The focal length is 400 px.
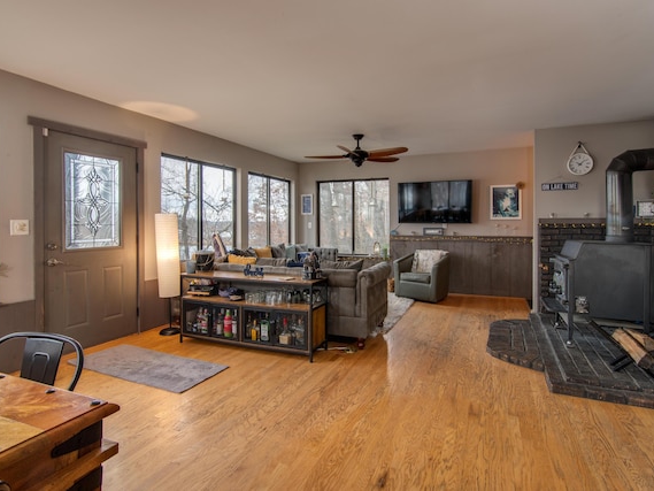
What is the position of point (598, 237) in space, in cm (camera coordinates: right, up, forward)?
(353, 11, 523)

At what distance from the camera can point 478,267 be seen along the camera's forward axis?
23.7 feet

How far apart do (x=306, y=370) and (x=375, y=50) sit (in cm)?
271

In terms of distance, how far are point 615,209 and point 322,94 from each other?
11.3 ft

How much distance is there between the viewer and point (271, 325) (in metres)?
3.93

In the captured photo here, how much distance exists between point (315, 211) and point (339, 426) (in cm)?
628

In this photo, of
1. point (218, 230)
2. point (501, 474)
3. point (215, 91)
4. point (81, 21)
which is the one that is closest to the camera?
point (501, 474)

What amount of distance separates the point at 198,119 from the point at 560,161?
4.78 metres

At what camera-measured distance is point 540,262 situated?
5.47 metres

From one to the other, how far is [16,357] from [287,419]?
271cm

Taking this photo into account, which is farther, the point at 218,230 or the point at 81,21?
the point at 218,230

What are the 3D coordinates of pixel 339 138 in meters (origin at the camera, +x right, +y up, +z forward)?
(0.19, 1.64, 6.10)

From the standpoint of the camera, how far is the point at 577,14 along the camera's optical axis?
2532 mm

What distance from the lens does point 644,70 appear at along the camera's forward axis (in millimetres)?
3461

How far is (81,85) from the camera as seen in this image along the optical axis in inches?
146

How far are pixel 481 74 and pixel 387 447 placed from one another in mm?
3108

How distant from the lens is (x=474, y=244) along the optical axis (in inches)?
285

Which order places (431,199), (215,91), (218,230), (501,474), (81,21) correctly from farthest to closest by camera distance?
(431,199)
(218,230)
(215,91)
(81,21)
(501,474)

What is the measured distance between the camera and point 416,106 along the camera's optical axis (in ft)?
14.7

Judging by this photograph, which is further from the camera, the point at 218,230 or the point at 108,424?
the point at 218,230

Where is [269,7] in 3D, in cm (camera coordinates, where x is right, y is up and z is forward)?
(-35, 146, 242)

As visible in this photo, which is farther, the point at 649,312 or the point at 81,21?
the point at 649,312

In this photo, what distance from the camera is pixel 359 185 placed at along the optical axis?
326 inches
